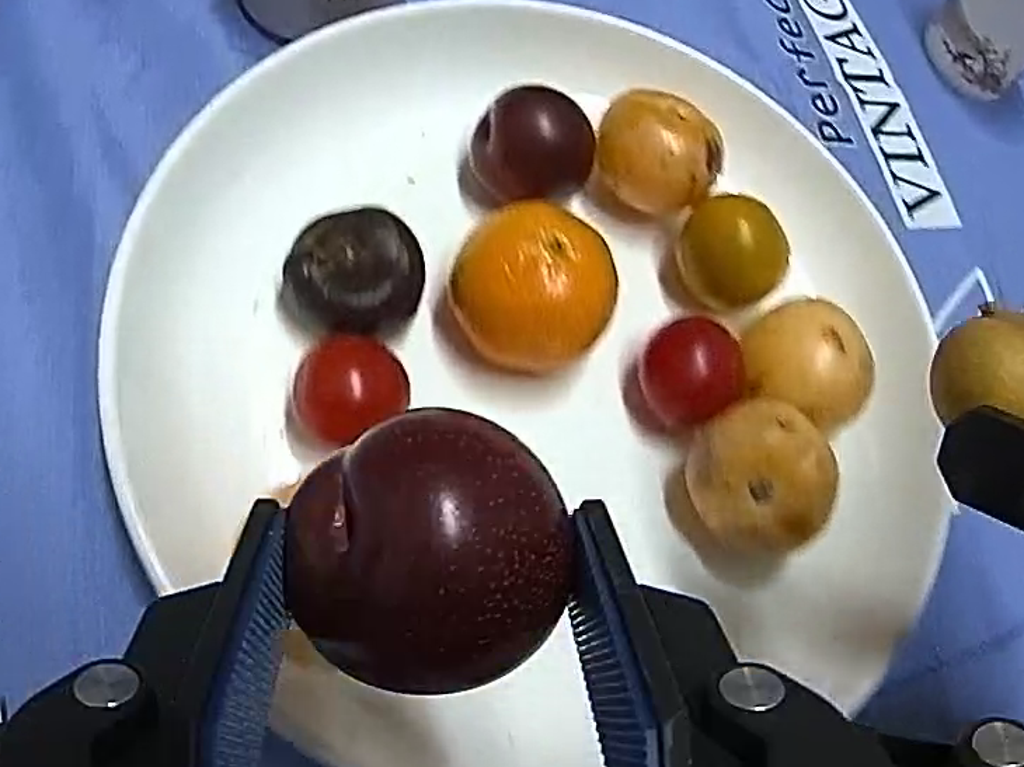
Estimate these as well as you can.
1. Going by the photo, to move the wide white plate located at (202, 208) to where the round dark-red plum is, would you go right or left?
right
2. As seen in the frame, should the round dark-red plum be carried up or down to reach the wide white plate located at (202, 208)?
up
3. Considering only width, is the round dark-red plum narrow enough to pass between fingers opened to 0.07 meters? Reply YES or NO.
YES
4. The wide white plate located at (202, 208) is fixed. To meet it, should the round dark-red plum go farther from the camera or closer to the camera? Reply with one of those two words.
farther
